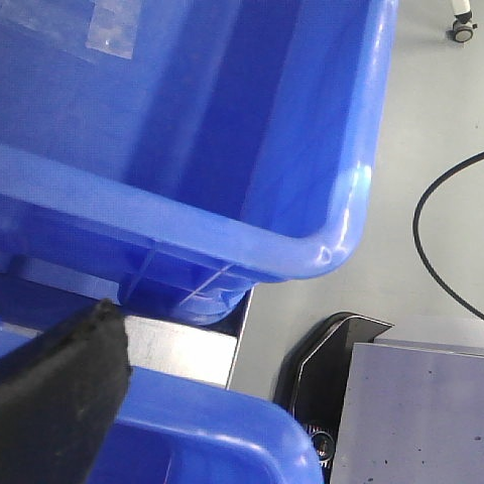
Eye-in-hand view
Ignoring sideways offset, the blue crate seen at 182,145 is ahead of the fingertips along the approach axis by 0.267 meters.
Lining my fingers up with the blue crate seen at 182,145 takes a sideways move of 0.090 meters left.
